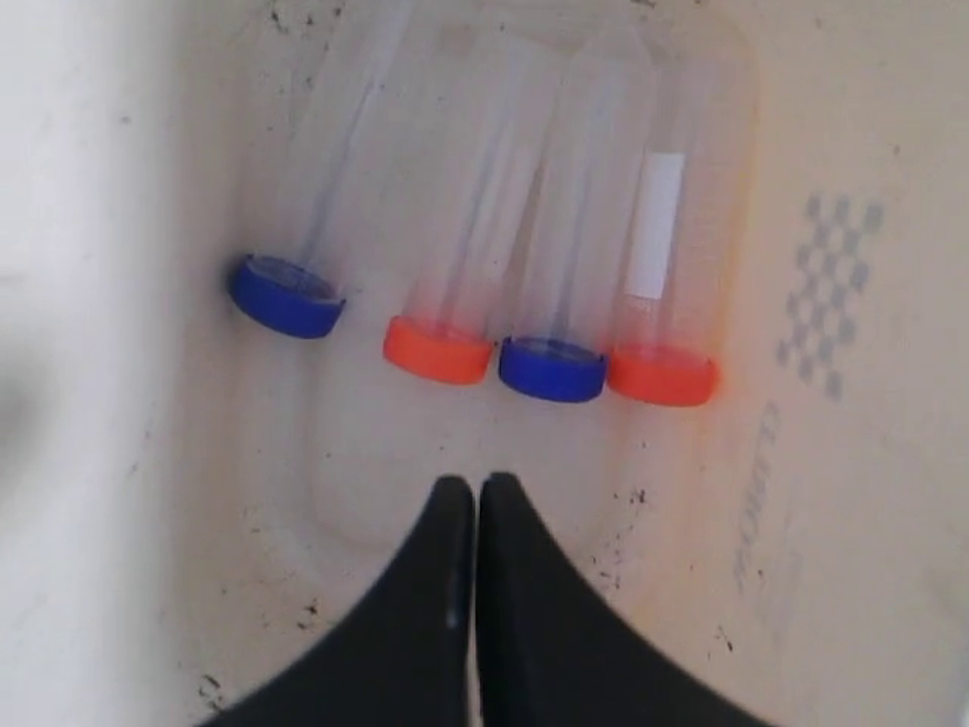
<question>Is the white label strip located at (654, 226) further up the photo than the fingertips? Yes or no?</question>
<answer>Yes.</answer>
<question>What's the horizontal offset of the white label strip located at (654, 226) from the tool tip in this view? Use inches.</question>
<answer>2.3 in right.</answer>
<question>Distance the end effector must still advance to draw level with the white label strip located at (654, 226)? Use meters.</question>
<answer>About 0.139 m.</answer>
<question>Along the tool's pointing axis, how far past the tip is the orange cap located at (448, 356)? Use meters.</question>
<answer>About 0.109 m.</answer>
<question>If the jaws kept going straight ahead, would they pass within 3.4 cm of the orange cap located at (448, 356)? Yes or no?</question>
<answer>Yes.</answer>
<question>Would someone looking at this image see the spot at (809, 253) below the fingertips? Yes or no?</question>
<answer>No.</answer>
